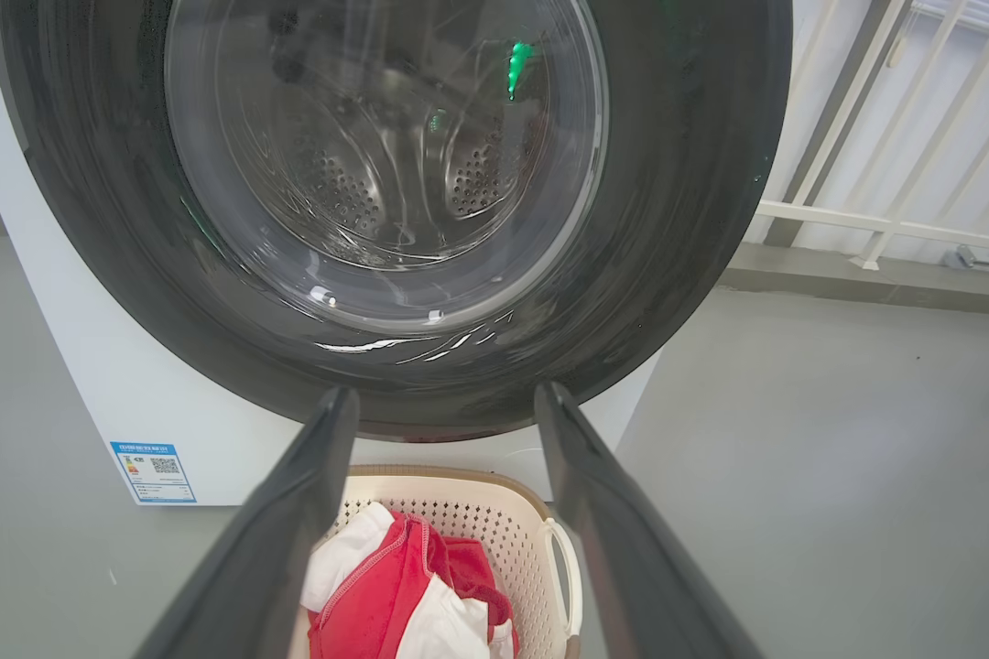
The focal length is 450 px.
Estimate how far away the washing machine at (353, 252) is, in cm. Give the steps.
True size ~ 56.5 cm
Endpoints: (17, 252), (732, 252)
Size in the image = 732 - 17 = 715 px
Depth = focal length * true size / size in the image = 450 * 56.5 / 715 = 35.6 cm
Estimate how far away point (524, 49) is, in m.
0.317
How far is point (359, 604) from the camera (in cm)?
42.1
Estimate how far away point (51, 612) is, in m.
0.425
